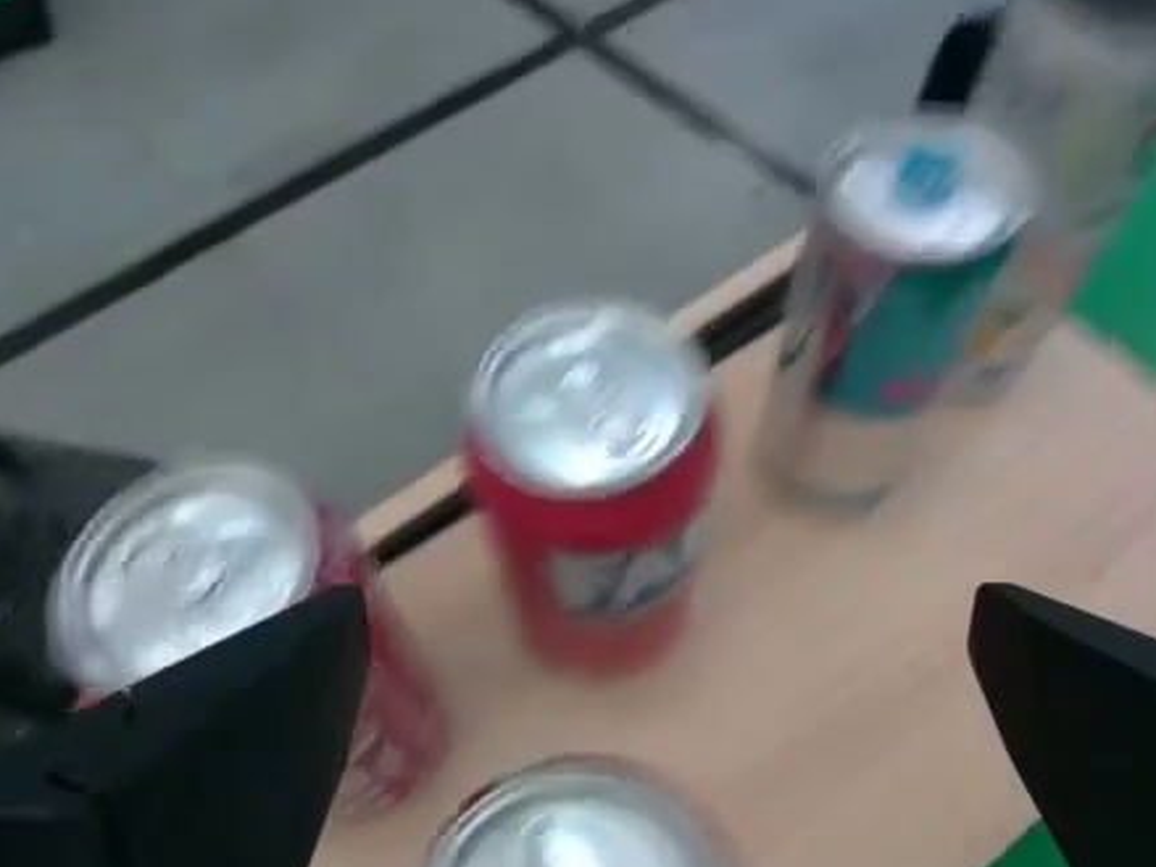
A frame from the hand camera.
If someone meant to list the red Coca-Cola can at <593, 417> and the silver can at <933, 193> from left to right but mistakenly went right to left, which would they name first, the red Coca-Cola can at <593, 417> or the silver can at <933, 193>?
The silver can
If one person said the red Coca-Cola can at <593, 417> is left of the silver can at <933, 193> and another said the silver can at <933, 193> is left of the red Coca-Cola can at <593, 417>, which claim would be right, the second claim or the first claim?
The first claim
